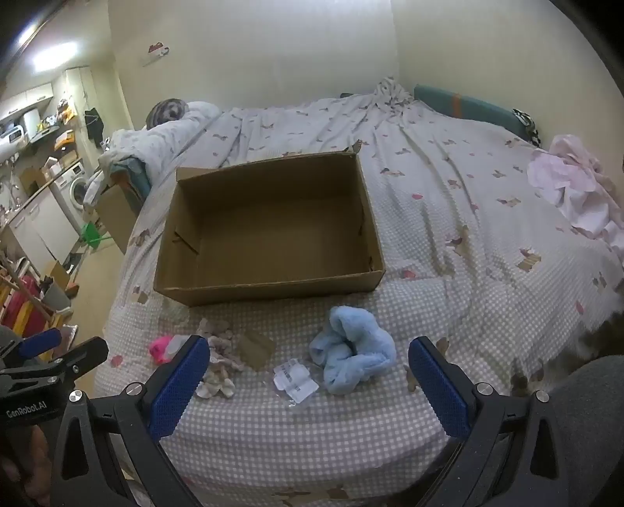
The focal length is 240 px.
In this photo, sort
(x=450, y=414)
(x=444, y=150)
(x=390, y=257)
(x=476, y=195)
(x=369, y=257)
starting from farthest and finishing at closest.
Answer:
1. (x=444, y=150)
2. (x=476, y=195)
3. (x=390, y=257)
4. (x=369, y=257)
5. (x=450, y=414)

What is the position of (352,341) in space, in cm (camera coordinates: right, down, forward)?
(4.4, 7.4, 23.9)

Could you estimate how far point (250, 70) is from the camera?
4.000 ft

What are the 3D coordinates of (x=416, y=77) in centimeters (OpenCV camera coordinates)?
(74.2, -134.4, 113.7)

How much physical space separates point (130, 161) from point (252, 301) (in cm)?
58.6

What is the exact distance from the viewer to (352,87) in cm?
140.2

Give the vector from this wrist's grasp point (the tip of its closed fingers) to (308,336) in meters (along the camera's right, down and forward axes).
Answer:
(-0.003, 0.043, 0.153)

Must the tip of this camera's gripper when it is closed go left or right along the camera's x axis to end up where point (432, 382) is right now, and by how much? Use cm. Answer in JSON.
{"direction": "right", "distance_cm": 4.8}

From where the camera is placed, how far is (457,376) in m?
0.07

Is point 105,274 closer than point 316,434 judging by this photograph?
No

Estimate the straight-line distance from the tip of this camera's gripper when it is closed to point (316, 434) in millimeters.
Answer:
143

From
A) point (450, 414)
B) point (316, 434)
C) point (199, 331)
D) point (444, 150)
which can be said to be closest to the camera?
point (450, 414)

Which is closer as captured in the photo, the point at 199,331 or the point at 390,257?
the point at 199,331

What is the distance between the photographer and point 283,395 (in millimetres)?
234

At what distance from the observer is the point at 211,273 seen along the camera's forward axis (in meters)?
0.37

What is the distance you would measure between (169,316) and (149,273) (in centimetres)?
15.6

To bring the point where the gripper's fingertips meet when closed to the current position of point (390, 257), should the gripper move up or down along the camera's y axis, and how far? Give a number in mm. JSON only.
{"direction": "up", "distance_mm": 56}

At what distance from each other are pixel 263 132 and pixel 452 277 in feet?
3.30

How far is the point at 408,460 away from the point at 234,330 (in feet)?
0.85

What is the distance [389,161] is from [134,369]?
75.0 centimetres

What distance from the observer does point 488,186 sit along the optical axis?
473 millimetres

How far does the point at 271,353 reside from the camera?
273mm

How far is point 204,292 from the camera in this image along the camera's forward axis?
26.9 centimetres

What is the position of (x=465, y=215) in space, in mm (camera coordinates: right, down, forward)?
(292, -103, 373)

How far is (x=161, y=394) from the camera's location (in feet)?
0.20

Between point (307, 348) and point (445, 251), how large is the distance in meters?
0.26

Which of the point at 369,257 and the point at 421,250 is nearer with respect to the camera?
the point at 369,257
